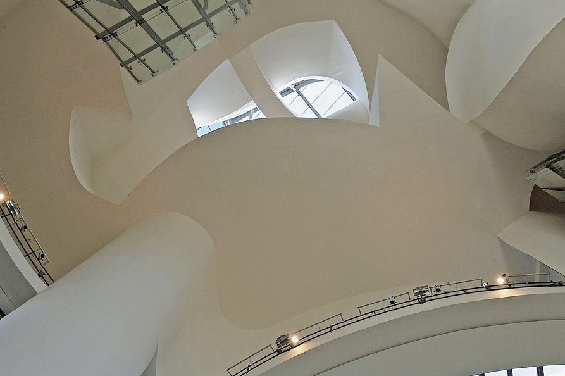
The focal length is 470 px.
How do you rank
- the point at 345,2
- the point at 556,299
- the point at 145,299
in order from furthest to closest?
1. the point at 345,2
2. the point at 556,299
3. the point at 145,299

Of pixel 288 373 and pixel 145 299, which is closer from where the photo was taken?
pixel 145 299

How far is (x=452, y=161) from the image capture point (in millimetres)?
12048

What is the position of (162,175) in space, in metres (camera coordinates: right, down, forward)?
(-2.95, -0.33, 11.75)

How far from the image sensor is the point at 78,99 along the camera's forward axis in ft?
38.5

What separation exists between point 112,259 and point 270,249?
467 cm

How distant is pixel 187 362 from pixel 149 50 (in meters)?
6.95

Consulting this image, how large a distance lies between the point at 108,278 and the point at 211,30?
458cm

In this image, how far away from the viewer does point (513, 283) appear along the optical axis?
467 inches

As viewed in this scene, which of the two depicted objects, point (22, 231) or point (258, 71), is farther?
point (258, 71)

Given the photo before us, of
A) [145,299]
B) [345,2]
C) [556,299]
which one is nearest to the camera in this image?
[145,299]

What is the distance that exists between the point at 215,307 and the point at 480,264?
7166mm

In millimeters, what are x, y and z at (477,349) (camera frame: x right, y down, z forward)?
(4423, 3636, 10590)

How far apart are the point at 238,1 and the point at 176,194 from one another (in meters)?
5.39

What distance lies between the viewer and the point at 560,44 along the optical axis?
21.6 feet

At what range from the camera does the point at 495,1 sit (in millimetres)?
7926

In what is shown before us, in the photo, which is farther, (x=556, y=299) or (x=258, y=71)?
(x=258, y=71)

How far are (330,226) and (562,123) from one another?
6.13 metres

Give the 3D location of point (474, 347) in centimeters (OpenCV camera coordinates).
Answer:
(434, 360, 1057)

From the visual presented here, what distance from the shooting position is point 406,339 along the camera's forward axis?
10.5 metres

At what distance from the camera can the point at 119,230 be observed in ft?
38.8

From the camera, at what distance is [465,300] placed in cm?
997

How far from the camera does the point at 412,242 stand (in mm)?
12800
